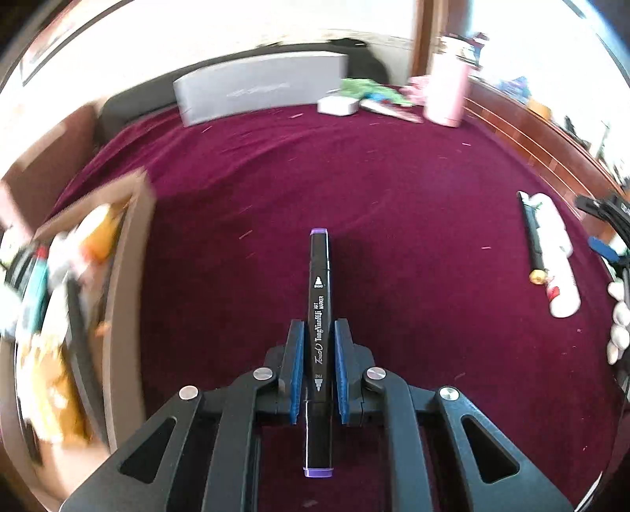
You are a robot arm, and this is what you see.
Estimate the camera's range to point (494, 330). The depth is 12.4 cm.
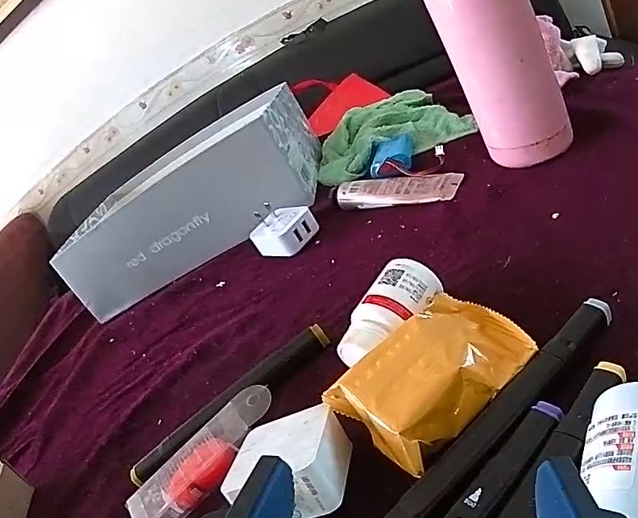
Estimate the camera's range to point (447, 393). The depth is 17.4 cm.
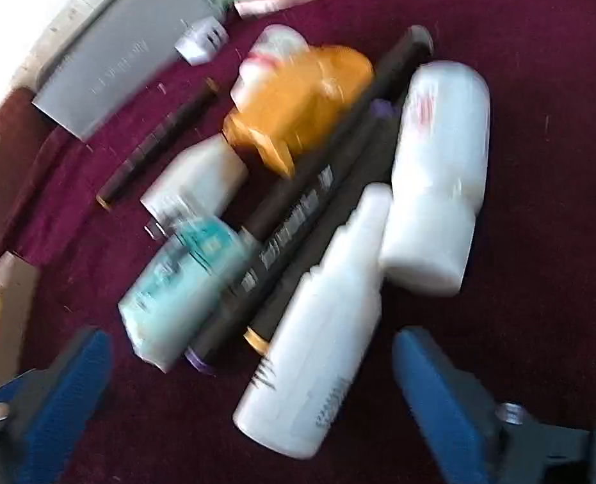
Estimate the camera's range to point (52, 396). The depth is 7.0 cm.
